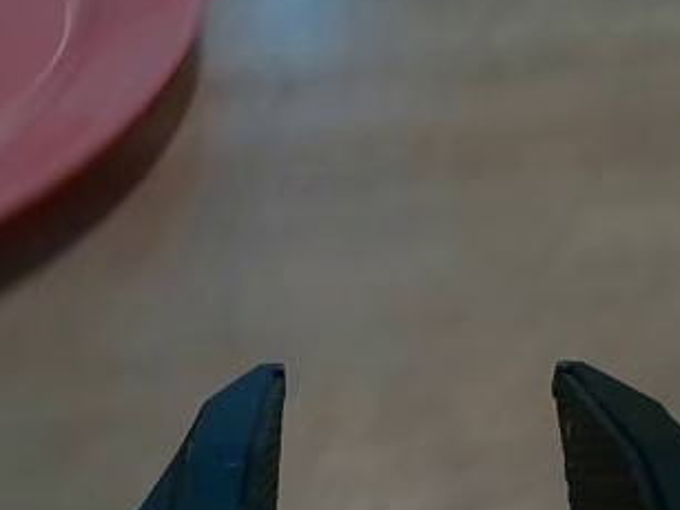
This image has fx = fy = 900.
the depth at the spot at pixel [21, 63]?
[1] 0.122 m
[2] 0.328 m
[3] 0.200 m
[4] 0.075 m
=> [3]
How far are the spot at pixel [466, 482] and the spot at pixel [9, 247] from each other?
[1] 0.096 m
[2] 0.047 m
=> [1]
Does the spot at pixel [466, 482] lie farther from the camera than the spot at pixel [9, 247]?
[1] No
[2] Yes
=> [1]
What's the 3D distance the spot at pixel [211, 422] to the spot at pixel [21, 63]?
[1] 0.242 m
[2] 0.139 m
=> [2]
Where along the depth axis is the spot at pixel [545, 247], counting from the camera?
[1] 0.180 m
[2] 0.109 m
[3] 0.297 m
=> [1]
